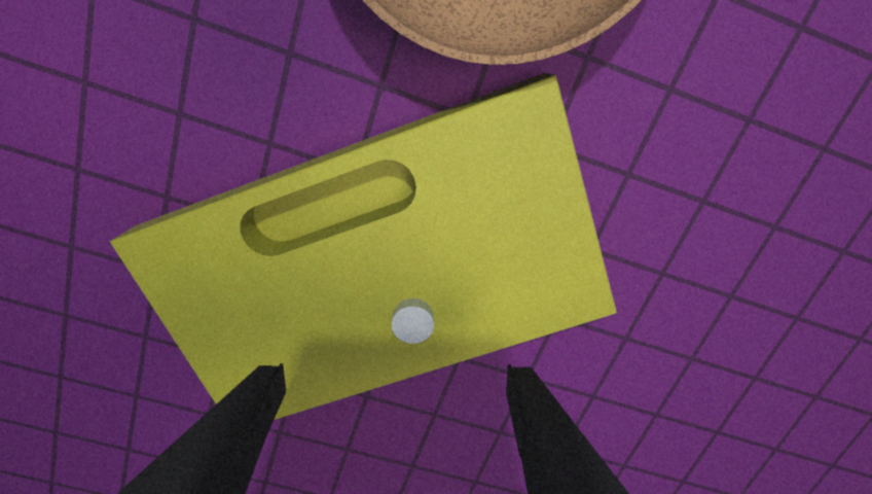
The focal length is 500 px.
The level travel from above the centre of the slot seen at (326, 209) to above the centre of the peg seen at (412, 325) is 0.05 metres.
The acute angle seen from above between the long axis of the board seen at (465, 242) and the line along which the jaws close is 20 degrees.
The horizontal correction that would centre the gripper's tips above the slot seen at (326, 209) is 0.04 metres.
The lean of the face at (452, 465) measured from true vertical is 90 degrees.
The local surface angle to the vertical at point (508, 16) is 51 degrees.
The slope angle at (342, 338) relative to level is 0 degrees.
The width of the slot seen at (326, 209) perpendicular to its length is 0.02 metres.
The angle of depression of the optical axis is 68 degrees.
